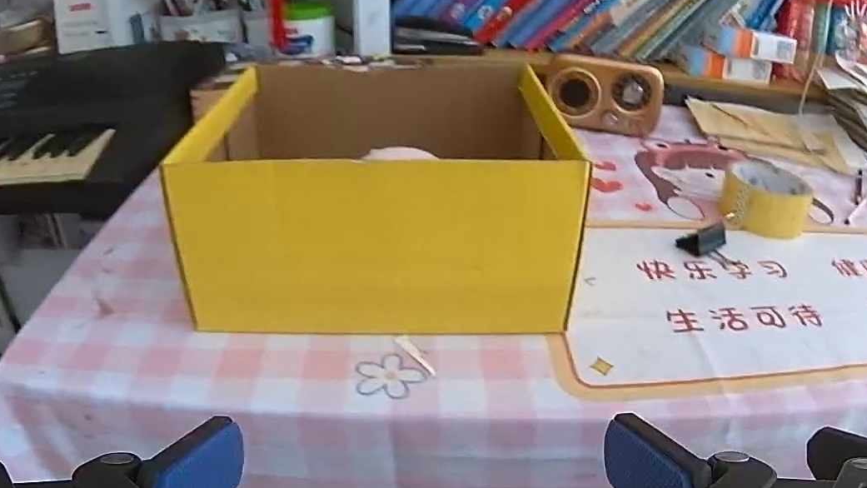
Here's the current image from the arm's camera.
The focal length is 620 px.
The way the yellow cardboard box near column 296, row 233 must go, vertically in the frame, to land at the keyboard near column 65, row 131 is up.
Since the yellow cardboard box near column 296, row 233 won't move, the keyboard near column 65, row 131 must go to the right in the image to meet it.
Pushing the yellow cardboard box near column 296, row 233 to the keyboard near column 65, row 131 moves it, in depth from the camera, farther
